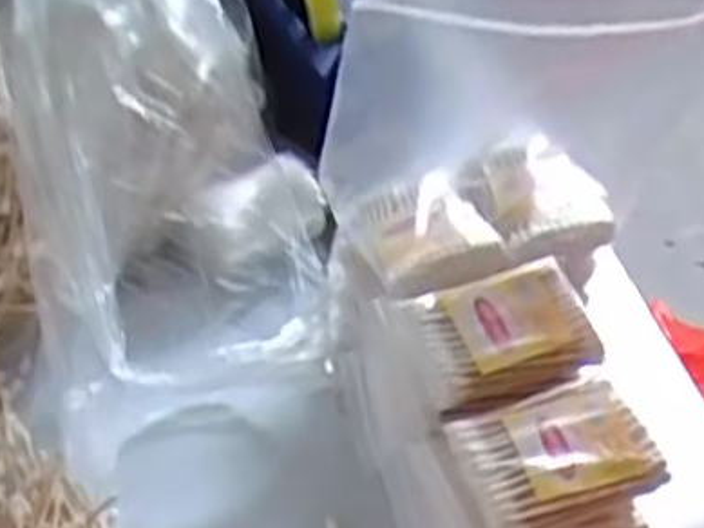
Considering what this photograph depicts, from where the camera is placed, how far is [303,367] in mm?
542

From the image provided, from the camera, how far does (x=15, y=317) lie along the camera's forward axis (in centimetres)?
62.7

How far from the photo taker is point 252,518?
1.728 feet

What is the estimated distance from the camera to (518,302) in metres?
0.481

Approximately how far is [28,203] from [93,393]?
107 millimetres

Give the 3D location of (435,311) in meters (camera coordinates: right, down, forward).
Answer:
(0.034, 0.020, 0.481)

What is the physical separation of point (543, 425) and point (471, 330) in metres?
0.050

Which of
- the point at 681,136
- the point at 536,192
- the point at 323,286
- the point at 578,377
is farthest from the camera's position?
the point at 681,136

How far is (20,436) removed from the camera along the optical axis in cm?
55.5

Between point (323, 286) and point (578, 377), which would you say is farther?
point (323, 286)

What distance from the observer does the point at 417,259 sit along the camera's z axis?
515mm

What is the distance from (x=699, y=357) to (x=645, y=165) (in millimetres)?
688

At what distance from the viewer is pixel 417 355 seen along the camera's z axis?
18.76 inches

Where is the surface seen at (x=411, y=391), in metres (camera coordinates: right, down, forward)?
(0.024, 0.052, 0.473)

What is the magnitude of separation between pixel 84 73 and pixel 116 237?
86mm

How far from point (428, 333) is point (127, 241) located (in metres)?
0.182

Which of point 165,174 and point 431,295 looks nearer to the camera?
point 431,295

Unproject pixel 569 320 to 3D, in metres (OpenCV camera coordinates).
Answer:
(0.089, 0.023, 0.476)

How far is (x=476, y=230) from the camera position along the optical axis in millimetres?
536

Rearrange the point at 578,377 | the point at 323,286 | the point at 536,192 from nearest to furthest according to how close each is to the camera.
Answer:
the point at 578,377, the point at 536,192, the point at 323,286

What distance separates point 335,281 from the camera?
59.8 centimetres

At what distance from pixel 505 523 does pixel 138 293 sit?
0.233 m

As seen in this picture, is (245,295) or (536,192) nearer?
(536,192)
